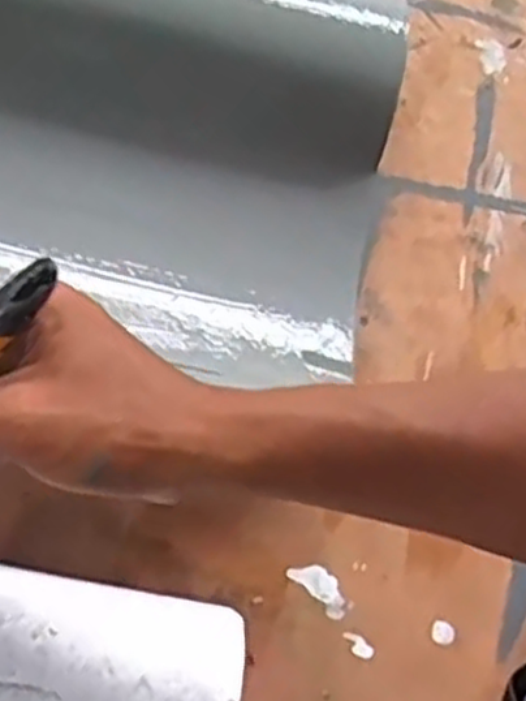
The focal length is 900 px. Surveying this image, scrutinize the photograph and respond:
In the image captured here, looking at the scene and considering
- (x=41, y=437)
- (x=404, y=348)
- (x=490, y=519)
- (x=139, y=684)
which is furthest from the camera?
(x=404, y=348)

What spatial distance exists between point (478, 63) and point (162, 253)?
0.822 ft

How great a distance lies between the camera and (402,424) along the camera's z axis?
0.340m

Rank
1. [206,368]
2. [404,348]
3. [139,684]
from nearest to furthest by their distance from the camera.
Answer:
[139,684]
[206,368]
[404,348]

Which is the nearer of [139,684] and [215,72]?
[139,684]

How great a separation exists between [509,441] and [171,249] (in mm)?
263

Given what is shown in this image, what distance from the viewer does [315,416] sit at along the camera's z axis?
341 millimetres

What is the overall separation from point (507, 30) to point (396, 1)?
9.8cm

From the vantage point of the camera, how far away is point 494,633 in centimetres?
52.2

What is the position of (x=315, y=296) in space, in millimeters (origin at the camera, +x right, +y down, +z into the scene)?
(30, -34, 548)

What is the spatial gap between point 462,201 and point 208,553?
26.2 centimetres

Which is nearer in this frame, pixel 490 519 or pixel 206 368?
pixel 490 519

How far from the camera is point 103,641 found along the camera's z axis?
0.444 meters

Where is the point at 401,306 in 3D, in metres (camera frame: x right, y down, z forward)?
(0.081, -0.028, 0.554)

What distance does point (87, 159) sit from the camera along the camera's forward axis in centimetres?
53.0

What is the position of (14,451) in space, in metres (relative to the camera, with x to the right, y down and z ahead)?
(-0.089, 0.036, 0.325)

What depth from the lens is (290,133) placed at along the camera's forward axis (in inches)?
21.19

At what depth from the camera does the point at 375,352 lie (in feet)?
1.795

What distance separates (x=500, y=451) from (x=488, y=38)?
36.8cm

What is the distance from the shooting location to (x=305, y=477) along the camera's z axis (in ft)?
1.133

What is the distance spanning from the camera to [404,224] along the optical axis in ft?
1.857

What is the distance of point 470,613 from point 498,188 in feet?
0.818
